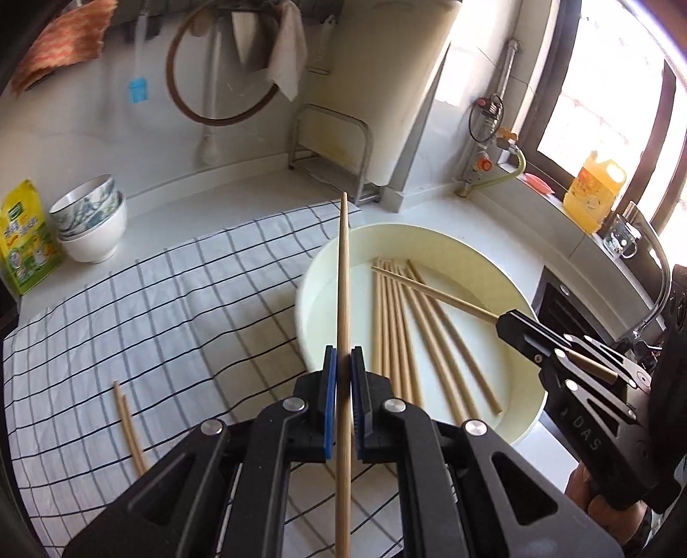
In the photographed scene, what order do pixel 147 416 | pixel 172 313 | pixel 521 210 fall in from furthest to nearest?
1. pixel 521 210
2. pixel 172 313
3. pixel 147 416

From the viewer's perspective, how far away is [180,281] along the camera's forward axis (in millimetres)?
300

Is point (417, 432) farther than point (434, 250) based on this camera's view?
No

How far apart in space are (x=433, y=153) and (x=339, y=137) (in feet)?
0.677

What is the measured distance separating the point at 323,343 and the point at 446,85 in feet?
1.583

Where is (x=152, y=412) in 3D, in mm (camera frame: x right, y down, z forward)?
(-189, 124, 189)

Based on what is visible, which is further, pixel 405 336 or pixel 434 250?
pixel 434 250

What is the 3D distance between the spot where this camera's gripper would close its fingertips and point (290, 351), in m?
0.157

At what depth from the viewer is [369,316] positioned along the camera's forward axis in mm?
295

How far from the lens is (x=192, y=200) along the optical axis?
1.410ft

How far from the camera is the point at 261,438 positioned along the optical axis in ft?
0.199

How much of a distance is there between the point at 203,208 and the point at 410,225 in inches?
14.21

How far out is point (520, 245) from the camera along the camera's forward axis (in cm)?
57.2

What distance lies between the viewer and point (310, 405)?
80mm

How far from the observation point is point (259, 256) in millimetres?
358

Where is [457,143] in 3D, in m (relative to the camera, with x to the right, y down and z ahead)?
(0.280, -0.354, 0.526)

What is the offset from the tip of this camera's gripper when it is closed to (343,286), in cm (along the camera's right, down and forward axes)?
(0.0, -3.6, 2.3)

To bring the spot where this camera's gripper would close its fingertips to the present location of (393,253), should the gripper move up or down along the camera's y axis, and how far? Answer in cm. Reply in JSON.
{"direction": "up", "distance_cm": 8.4}

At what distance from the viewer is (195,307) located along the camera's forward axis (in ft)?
0.925

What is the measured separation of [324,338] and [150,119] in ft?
1.505

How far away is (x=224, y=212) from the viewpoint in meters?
0.419

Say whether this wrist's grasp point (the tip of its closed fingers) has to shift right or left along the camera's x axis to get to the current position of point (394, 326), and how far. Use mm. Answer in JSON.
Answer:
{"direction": "right", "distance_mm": 58}

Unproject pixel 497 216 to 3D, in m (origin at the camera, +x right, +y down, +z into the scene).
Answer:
(0.439, -0.203, 0.638)

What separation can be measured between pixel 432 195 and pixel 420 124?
0.221 metres

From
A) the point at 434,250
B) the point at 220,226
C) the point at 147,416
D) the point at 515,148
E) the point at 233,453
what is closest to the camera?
the point at 233,453

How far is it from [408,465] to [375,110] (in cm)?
46.8

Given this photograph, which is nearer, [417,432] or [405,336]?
[417,432]
